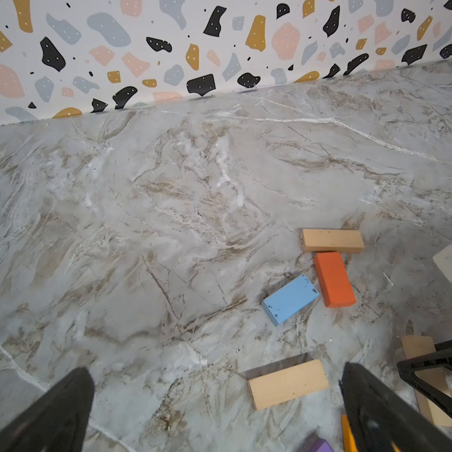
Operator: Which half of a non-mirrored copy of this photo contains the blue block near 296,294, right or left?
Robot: Right
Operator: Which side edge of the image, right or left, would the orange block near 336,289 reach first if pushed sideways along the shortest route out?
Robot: Right
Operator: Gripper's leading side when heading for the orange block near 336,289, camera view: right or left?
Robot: Right
